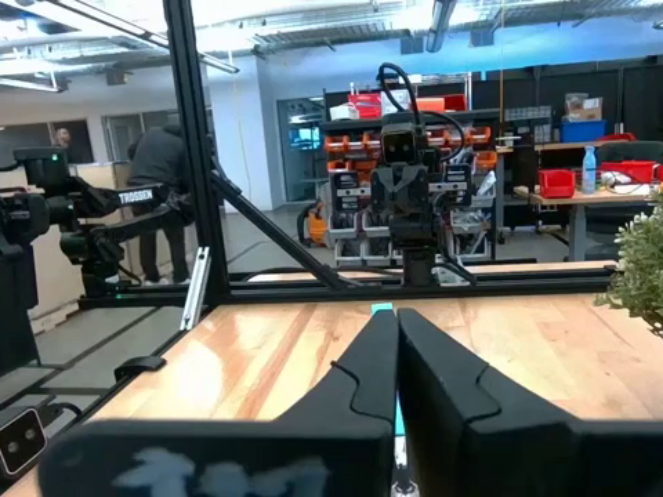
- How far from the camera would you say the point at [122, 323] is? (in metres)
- Approx. 3.107 metres.
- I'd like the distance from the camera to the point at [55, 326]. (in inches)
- Approx. 123.1 inches.
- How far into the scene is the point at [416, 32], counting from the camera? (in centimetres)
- Approx. 404.8 centimetres.
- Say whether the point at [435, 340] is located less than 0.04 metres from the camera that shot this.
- Nope.
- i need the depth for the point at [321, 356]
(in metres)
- Approx. 0.565 metres.
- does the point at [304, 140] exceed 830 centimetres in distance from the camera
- Nope.
